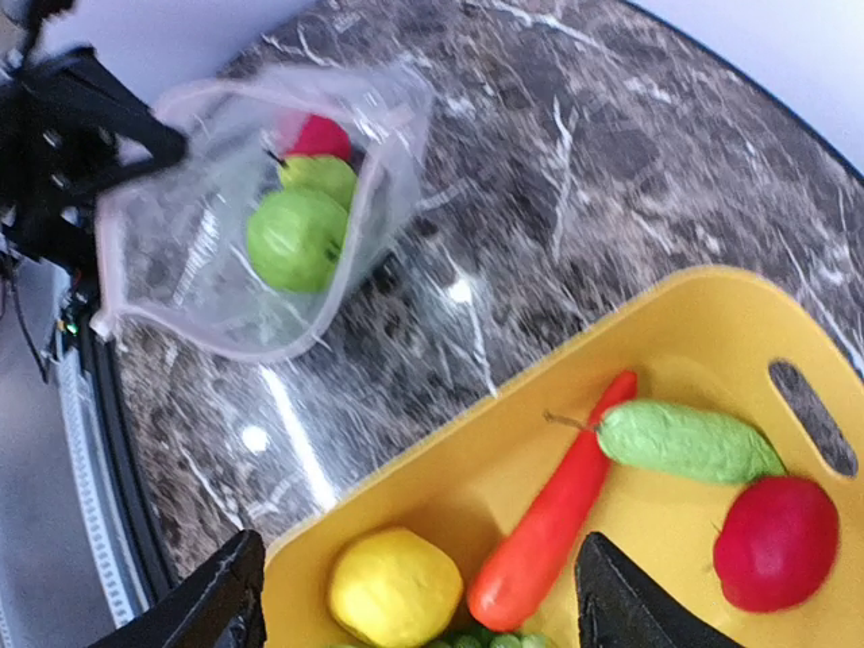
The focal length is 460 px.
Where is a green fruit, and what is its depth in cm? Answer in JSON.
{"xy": [294, 232], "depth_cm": 28.6}
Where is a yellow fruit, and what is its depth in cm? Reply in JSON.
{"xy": [394, 586], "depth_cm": 21.9}
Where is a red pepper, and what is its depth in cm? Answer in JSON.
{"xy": [517, 577], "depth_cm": 22.8}
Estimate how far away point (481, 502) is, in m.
0.288
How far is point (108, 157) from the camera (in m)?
0.181
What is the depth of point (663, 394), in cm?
27.2
